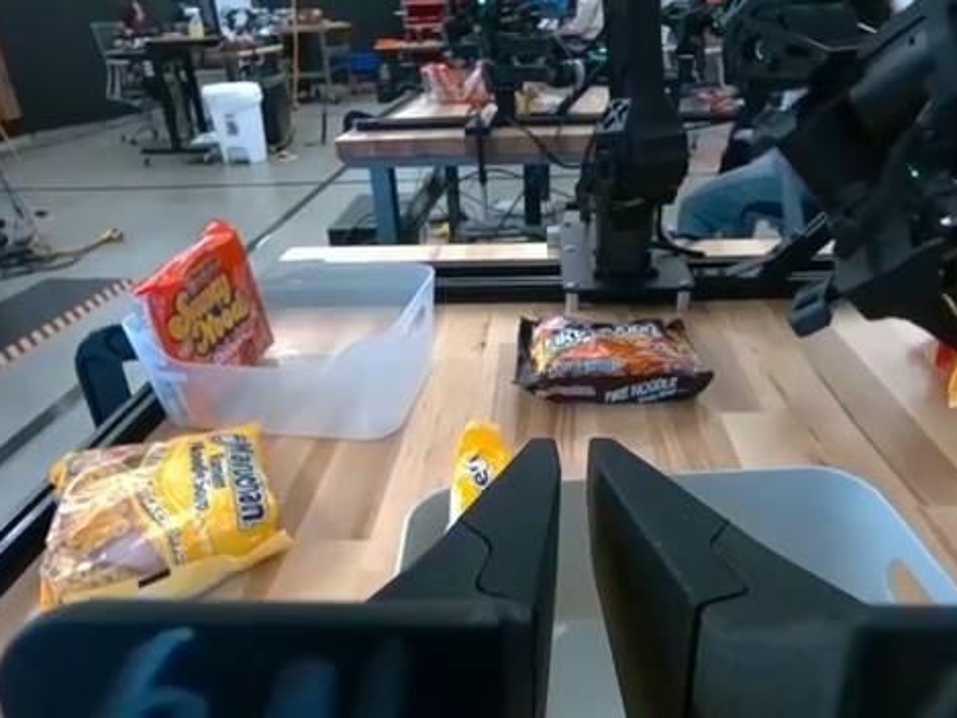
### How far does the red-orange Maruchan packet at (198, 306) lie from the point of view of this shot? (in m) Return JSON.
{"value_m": 0.466}

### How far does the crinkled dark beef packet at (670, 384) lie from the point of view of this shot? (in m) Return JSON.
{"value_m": 0.481}

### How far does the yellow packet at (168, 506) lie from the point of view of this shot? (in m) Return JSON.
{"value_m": 0.347}

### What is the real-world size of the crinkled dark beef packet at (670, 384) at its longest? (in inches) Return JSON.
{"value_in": 5.4}

